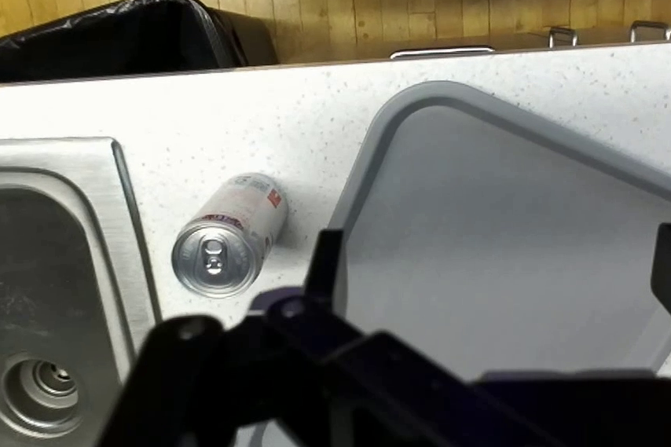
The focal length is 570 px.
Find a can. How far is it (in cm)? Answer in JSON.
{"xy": [225, 240], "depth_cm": 35.9}
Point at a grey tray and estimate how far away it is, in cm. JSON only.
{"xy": [500, 215], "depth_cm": 46.1}
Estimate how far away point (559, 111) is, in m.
0.439
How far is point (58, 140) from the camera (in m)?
0.444
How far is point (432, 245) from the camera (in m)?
0.469
